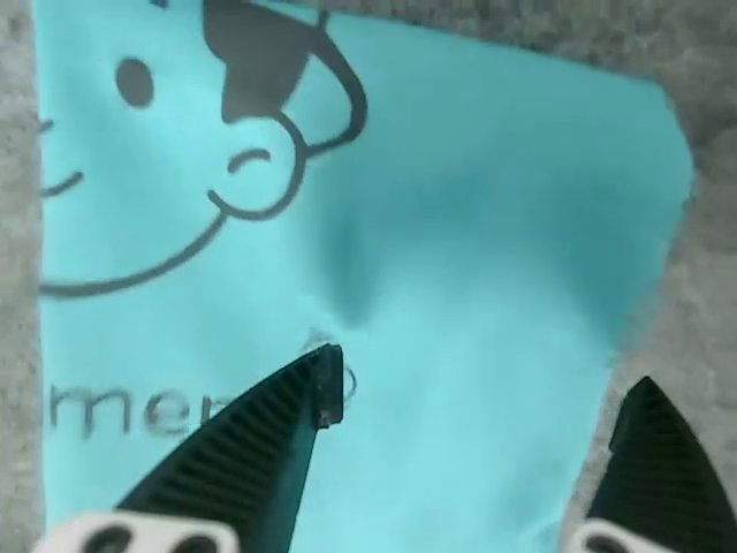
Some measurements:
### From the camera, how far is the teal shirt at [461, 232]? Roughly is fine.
0.14 meters

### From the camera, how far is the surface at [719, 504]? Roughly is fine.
0.08 meters

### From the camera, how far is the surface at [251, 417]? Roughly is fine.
0.10 meters

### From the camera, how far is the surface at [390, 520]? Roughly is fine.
0.18 meters

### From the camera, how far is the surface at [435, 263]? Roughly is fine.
0.15 meters

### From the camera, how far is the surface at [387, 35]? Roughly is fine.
0.13 meters

